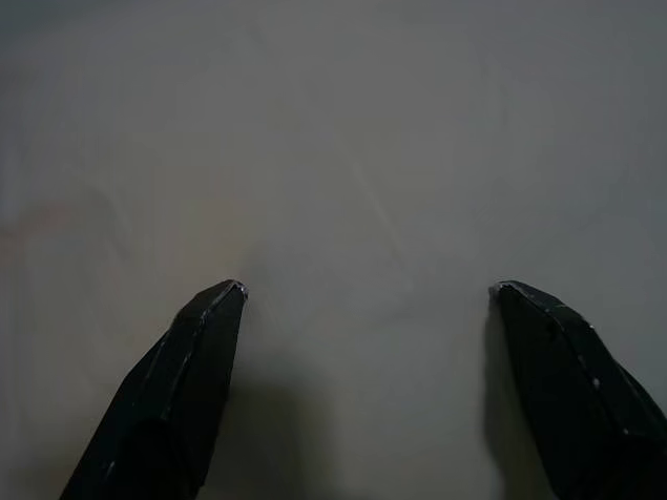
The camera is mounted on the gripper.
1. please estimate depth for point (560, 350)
78 millimeters
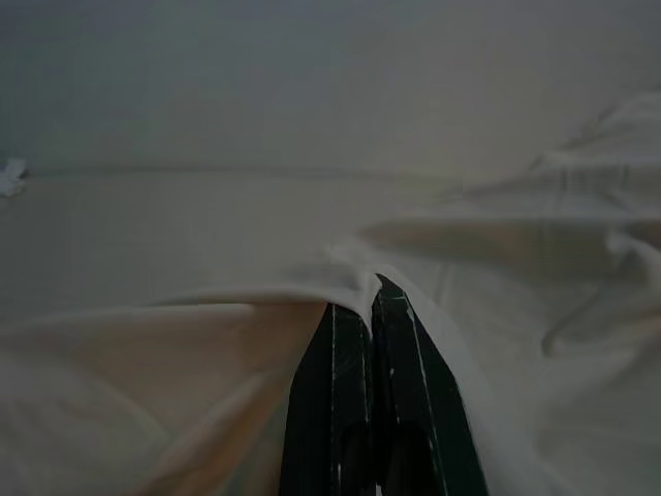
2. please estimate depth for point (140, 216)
808 millimeters
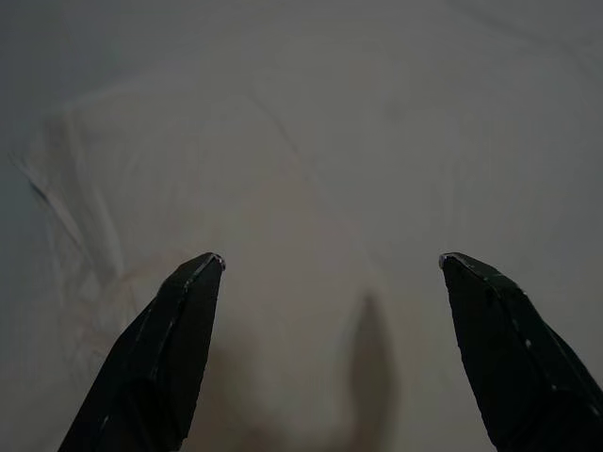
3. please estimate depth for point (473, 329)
90 millimeters
